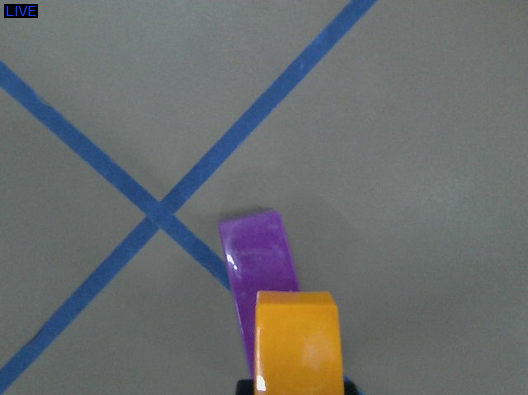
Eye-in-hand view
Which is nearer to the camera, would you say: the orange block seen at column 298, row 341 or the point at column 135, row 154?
The orange block seen at column 298, row 341

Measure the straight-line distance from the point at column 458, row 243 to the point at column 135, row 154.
18.1 centimetres

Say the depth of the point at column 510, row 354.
21.5 centimetres

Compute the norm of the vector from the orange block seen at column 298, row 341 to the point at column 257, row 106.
11.9 centimetres

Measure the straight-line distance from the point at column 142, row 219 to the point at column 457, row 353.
18.9 centimetres

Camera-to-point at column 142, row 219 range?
20.2 centimetres

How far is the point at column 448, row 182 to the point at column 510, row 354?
10.5 centimetres

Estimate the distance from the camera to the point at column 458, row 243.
21.0 centimetres

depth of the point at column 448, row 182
20.7 centimetres

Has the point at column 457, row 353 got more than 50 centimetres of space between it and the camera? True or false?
False

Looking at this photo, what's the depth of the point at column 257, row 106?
20.1 centimetres

